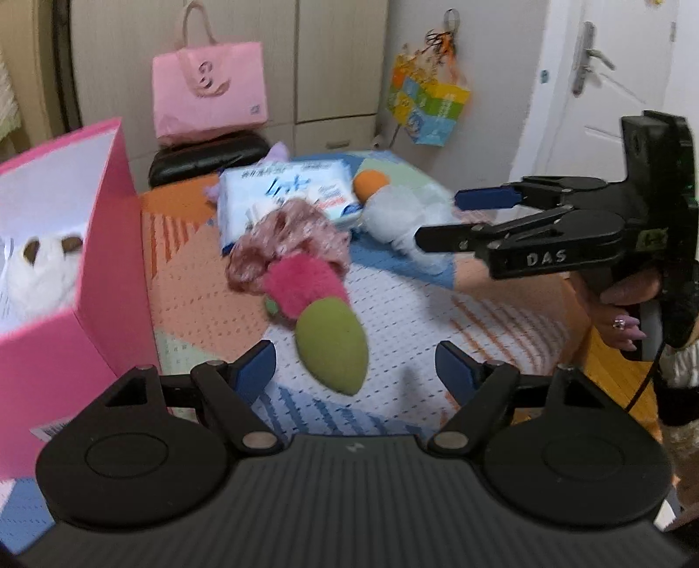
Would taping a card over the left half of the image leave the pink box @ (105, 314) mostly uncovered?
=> No
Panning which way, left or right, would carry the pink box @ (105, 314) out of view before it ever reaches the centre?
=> Right
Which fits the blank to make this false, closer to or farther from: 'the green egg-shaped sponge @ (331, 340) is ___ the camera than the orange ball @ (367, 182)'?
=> Farther from
